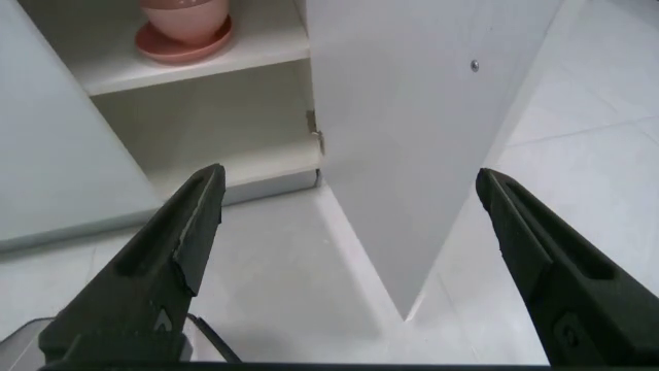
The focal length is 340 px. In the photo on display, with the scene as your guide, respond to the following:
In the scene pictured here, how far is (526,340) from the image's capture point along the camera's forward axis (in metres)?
0.650

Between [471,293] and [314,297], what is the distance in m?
0.336

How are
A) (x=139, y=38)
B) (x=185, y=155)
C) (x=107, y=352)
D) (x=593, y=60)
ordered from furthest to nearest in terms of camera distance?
1. (x=593, y=60)
2. (x=185, y=155)
3. (x=139, y=38)
4. (x=107, y=352)

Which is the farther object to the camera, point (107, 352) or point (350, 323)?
point (350, 323)

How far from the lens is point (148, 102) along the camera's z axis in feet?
3.077

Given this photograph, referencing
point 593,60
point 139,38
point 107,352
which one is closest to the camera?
point 107,352

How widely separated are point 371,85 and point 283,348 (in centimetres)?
54.5

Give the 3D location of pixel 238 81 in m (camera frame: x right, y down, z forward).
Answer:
(-0.251, -0.302, 0.970)

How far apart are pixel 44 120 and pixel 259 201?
46.9cm

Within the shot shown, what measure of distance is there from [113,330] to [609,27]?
1.724 m

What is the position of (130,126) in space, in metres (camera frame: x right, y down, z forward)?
(-0.518, -0.159, 0.889)

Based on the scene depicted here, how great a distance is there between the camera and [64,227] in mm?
746

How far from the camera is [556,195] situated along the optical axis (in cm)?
83.8

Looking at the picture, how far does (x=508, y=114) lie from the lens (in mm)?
213

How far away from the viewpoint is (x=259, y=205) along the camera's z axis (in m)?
0.875

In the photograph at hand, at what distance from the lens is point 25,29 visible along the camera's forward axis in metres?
0.424

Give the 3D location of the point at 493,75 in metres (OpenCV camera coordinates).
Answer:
(0.107, -0.070, 0.210)

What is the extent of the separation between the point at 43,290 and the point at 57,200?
0.847 ft

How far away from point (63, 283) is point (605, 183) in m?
1.359

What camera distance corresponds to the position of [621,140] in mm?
928

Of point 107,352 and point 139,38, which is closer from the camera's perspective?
point 107,352

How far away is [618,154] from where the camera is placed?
0.901 metres

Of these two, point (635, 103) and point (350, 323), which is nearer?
point (350, 323)
